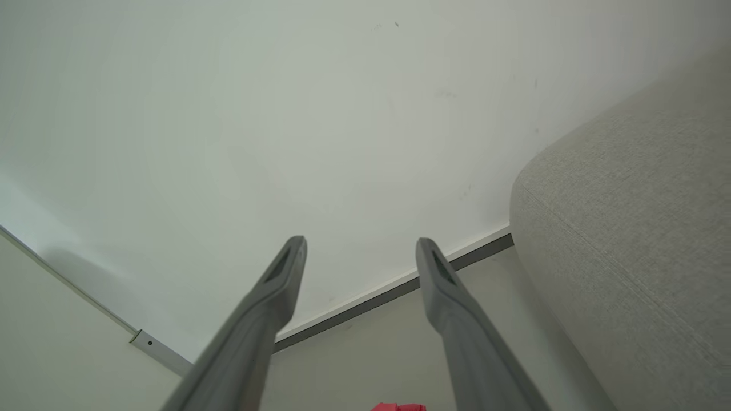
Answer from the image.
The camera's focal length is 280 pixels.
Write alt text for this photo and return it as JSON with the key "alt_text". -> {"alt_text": "Tilted view past two grey gripper fingers of a white wall beside a grey upholstered surface"}
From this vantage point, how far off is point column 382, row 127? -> 59.8 cm
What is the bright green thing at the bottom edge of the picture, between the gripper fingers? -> The thing at the bottom edge is red or pinkish, not green, and too little of it shows to say what it is.
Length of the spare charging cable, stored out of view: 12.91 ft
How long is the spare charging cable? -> The spare charging cable is 12.91 ft long.
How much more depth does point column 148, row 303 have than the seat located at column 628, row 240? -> 67.5 cm
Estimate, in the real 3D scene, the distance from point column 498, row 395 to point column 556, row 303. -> 35.9 cm
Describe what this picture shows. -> Two grey gripper fingers point towards a plain white wall with a dark strip along its base, with a rounded grey fabric-covered piece on the right and a bit of something red at the bottom.
